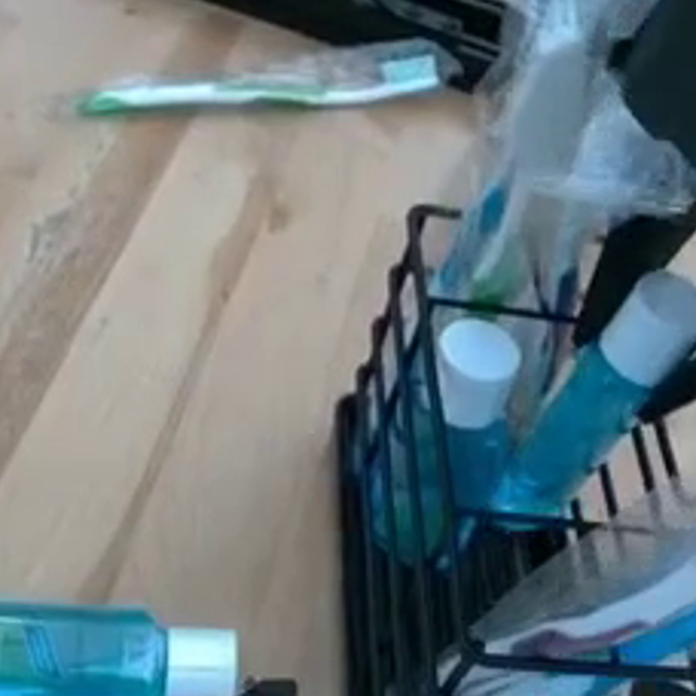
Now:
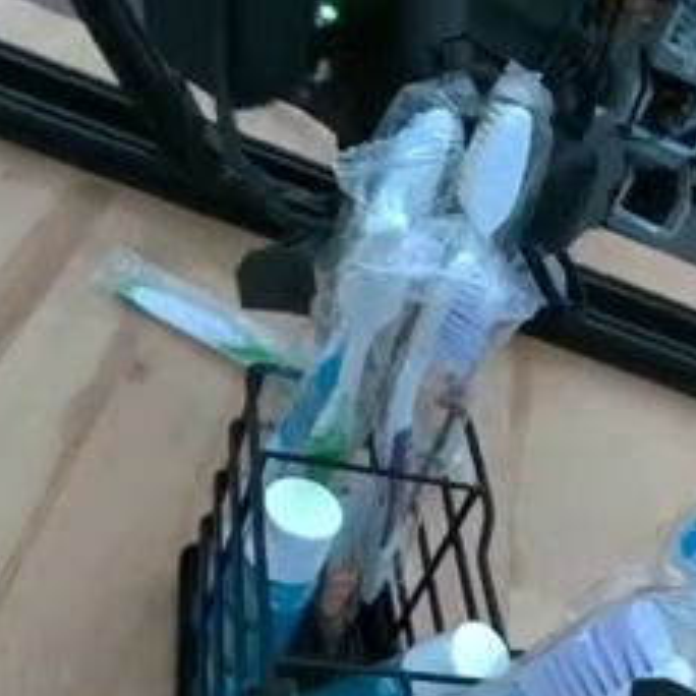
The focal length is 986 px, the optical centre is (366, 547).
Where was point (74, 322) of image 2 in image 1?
[213, 166]
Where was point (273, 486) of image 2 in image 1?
[447, 329]
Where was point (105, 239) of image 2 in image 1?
[235, 74]
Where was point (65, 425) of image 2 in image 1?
[213, 276]
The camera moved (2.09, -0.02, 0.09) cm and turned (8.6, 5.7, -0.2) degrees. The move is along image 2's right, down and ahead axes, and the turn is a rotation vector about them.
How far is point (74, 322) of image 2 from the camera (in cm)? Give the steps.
In image 1: (213, 166)
Lens distortion: small
Without the rotation = (213, 166) rotated by (-8.6, -5.7, 0.2) degrees = (121, 322)
Shift in x = 121 - 74 = 47 px
Pixels from centre = 121 - 366 = -245 px
Depth = (focal length * move right - pixels from centre * move ahead) / shift = (986 * 2.09 - (-245) * 0.09) / 47 = (2060.74 - (-22.05)) / 47 = 2082.79 / 47 = 44.3 cm
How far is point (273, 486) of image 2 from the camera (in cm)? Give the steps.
In image 1: (447, 329)
Lens distortion: small
Without the rotation = (447, 329) rotated by (-8.6, -5.7, 0.2) degrees = (348, 481)
Shift in x = 348 - 273 = 75 px
Pixels from centre = 348 - 366 = -18 px
Depth = (focal length * move right - pixels from centre * move ahead) / shift = (986 * 2.09 - (-18) * 0.09) / 75 = (2060.74 - (-1.62)) / 75 = 2062.36 / 75 = 27.5 cm
